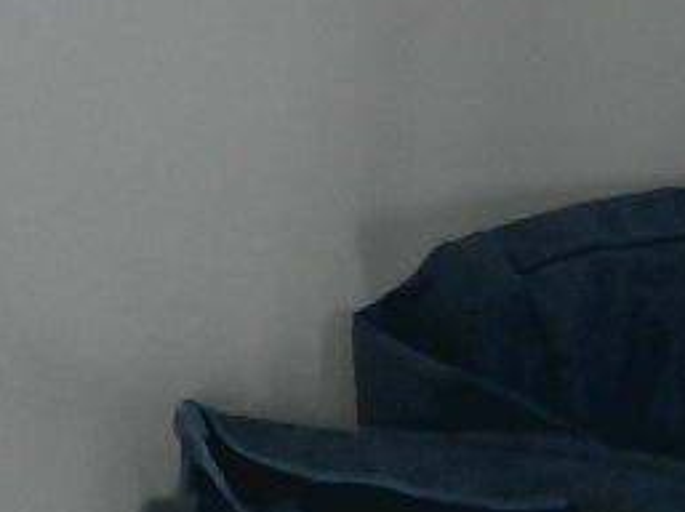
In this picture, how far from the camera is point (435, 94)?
Roughly 0.286 m.
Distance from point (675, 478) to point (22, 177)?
Estimated: 0.148 m.
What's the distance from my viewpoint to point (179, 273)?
Point (179, 273) sits about 0.257 m away.
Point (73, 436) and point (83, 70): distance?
About 0.076 m.
